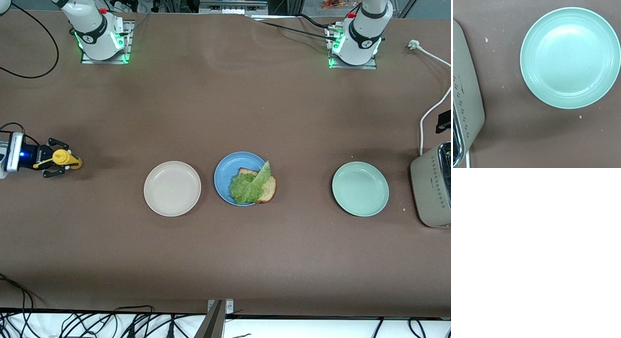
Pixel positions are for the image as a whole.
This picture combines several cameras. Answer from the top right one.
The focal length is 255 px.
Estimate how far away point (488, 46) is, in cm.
51.5
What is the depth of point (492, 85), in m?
0.536
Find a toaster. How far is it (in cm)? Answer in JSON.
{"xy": [455, 82], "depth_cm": 38.3}
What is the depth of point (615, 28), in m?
0.510
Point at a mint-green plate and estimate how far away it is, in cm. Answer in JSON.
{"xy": [570, 57], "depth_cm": 51.8}
